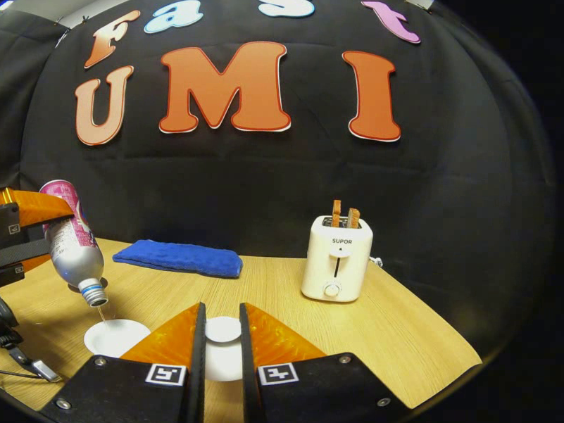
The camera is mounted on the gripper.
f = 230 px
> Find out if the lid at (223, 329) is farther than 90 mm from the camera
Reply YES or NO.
YES.
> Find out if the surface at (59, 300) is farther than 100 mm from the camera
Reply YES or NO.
YES.
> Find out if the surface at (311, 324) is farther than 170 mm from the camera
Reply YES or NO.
YES.
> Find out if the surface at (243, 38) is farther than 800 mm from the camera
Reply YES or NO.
NO.
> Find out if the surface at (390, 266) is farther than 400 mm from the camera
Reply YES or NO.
YES.
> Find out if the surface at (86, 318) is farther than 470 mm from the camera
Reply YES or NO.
NO.
